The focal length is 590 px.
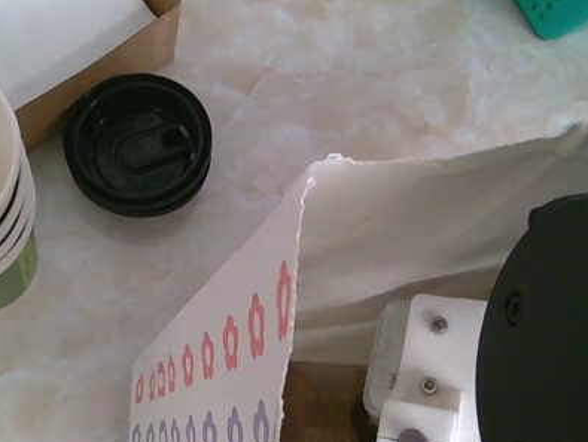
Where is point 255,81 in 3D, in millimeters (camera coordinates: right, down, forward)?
(-29, -102, 443)

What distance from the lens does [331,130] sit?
44.7 cm

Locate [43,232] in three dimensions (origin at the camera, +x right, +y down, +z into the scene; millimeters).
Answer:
(-156, 8, 361)

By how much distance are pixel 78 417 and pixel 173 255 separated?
116 millimetres

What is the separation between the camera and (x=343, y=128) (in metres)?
0.45

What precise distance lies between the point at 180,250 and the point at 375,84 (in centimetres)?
20.8

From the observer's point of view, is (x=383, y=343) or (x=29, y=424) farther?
(x=29, y=424)

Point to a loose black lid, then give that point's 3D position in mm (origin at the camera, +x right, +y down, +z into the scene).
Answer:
(136, 142), at (-101, -50, 377)

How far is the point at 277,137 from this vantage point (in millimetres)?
432

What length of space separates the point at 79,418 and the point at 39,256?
0.10 meters

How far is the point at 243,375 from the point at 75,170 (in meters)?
0.27

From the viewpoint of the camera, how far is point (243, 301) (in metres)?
0.13

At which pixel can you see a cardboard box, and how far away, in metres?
(125, 20), 0.395 metres

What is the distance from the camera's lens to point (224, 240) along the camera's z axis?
392mm

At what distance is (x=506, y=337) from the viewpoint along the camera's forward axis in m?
0.10

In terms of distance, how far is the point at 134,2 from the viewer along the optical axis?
40.2cm

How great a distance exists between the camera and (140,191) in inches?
14.36

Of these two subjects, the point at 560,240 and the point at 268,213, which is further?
the point at 268,213

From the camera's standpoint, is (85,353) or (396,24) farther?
(396,24)
